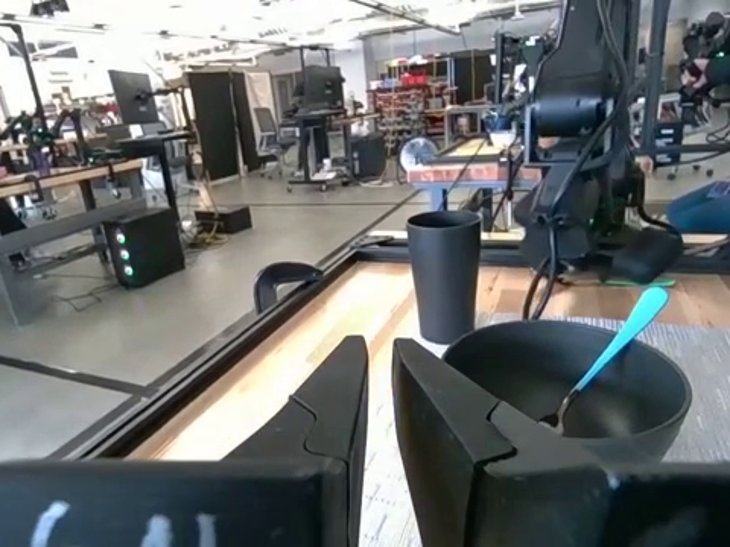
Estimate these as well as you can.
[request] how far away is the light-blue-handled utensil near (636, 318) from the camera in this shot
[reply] 35.4 centimetres
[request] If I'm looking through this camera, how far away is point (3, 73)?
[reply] 396.7 centimetres
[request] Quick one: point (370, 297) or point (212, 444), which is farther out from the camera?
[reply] Point (370, 297)
